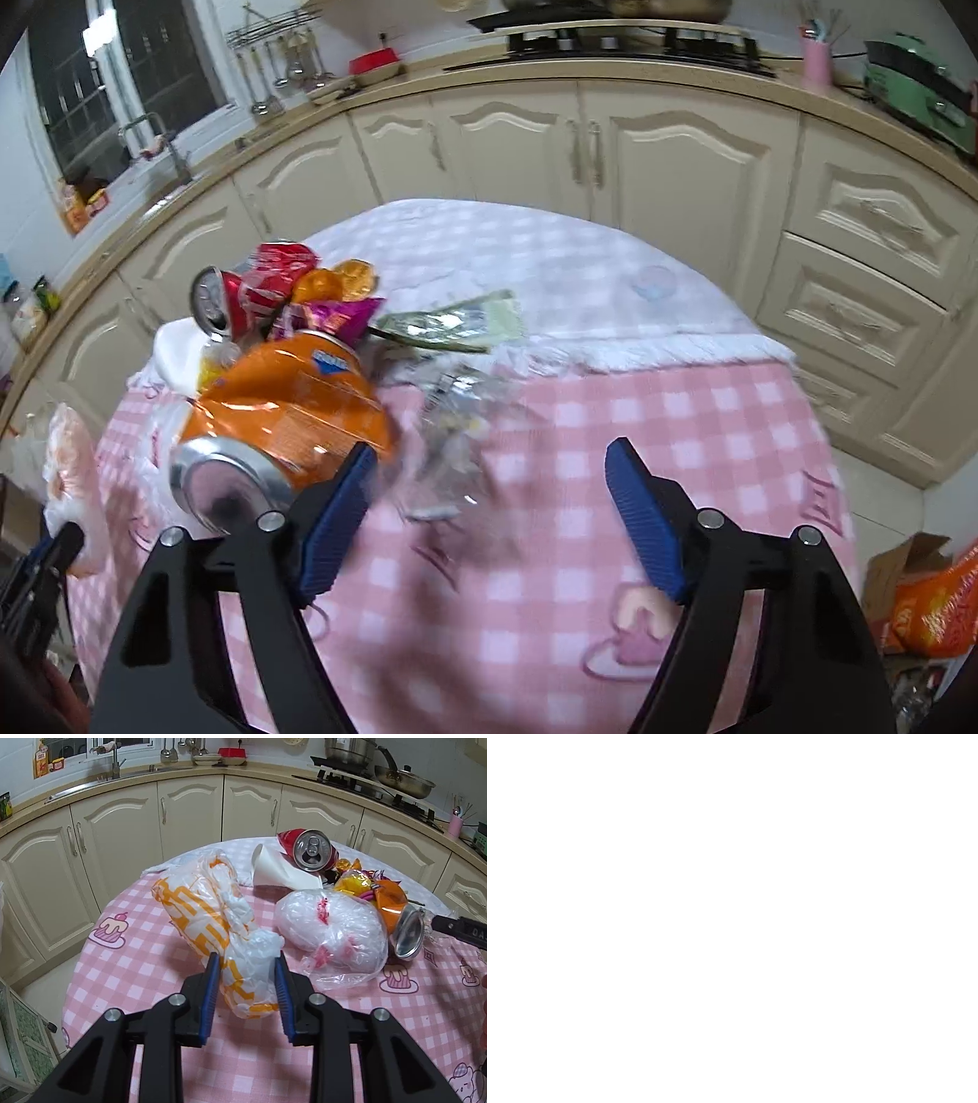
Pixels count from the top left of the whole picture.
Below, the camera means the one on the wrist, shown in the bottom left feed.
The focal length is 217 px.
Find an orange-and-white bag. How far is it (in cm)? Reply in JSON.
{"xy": [214, 922], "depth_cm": 12.1}
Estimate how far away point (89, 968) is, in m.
0.16
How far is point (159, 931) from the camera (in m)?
0.20
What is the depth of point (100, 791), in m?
0.66
